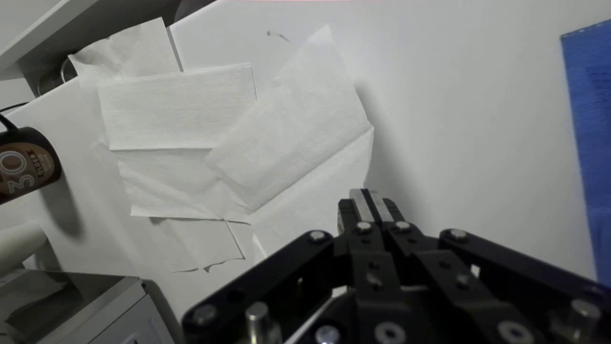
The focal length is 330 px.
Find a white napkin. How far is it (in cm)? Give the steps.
Position in the image: (304, 121)
Endpoints: (265, 92), (319, 165)
Size in pixels = sqrt((319 - 265)^2 + (165 - 92)^2) = 91 px
Actual size ≈ 7.6 cm
Depth = focal length * actual size / size in pixels = 330 * 7.6 / 91 = 27.6 cm
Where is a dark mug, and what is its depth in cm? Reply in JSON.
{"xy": [30, 167], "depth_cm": 43.2}
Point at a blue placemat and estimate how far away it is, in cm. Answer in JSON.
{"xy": [586, 43], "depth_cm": 17.8}
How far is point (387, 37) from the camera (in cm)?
22.0
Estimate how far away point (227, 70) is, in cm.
28.2
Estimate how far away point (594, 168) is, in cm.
19.8
